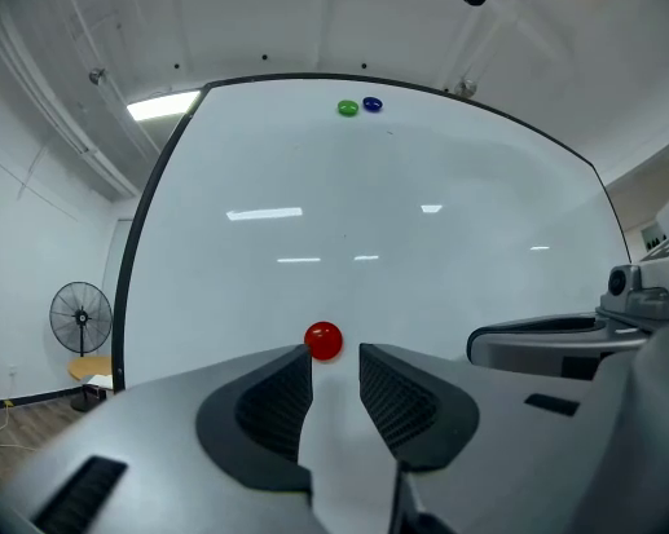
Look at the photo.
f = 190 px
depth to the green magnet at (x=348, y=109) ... 21.3 centimeters
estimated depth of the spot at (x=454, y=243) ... 18.0 centimeters
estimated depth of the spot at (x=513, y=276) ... 17.4 centimeters
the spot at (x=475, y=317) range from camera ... 16.3 centimeters
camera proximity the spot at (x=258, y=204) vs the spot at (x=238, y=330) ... the spot at (x=238, y=330)
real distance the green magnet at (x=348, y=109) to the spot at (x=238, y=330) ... 28.8 centimeters
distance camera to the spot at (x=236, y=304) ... 15.8 centimeters
